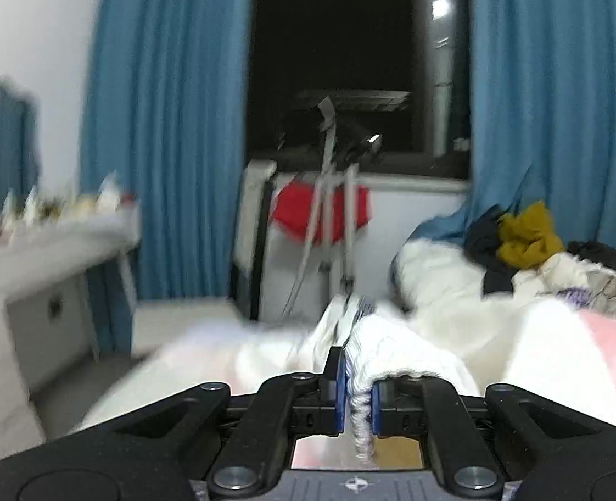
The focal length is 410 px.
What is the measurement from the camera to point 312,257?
5.761ft

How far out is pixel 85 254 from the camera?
1.44 metres

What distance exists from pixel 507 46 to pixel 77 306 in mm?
2388

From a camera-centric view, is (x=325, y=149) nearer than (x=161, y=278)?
Yes

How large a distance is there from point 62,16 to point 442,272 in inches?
82.27

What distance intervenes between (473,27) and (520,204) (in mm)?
778

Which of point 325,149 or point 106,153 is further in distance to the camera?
point 106,153

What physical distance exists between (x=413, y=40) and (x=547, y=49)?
0.63 meters

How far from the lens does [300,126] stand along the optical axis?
6.246 feet

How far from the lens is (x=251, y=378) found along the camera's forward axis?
58.2 cm

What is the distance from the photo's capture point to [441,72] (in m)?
1.74

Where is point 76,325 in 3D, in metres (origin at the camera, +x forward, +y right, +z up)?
(1.892, -1.225, -0.381)

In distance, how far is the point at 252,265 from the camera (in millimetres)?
1373

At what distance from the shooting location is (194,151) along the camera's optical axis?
180.3cm

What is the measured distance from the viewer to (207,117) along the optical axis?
1.78 meters

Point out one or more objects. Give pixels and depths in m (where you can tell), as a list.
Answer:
- white desk [24, 262]: 1.091 m
- white knitted garment [397, 350]

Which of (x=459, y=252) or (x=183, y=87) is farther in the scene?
(x=183, y=87)

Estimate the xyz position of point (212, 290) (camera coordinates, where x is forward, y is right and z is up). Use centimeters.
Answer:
(191.3, -45.6, -18.6)
